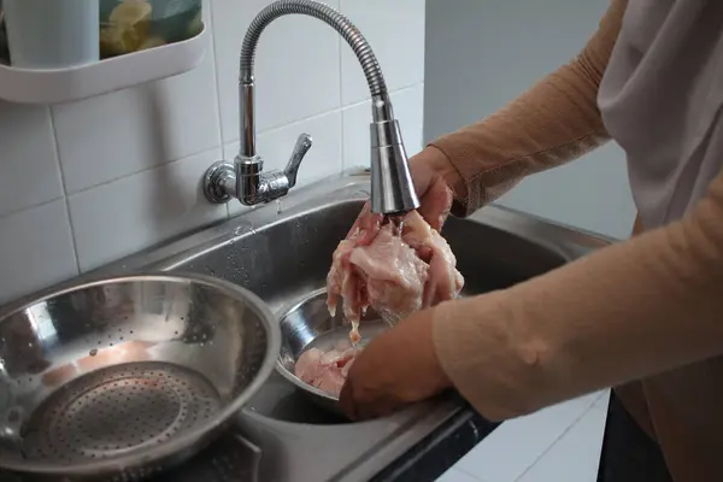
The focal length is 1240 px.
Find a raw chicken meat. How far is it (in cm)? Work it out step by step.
Position in the image: (391, 269)
Edge pixels: (327, 282), (454, 258)
Apparent size = √((454 − 327)² + (282 − 258)²) = 129 px
Real size ≈ 13.3 cm
Depth = focal length × real size ÷ apparent size = 1240 × 13.3 ÷ 129 = 127.8 cm
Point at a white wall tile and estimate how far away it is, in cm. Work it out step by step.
Position in the image: (137, 128)
Edge pixels: (60, 157), (216, 98)
Apparent size = √((216 − 60)² + (157 − 98)²) = 167 px
Real size ≈ 17.9 cm
Depth = focal length × real size ÷ apparent size = 1240 × 17.9 ÷ 167 = 132.9 cm
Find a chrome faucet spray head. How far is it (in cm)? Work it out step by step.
Position in the image: (389, 163)
Edge pixels: (380, 95), (397, 213)
Apparent size = √((397 − 380)² + (213 − 95)²) = 119 px
Real size ≈ 11.2 cm
Depth = focal length × real size ÷ apparent size = 1240 × 11.2 ÷ 119 = 116.7 cm
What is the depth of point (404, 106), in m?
1.671
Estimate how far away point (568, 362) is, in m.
1.000
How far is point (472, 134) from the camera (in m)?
1.335
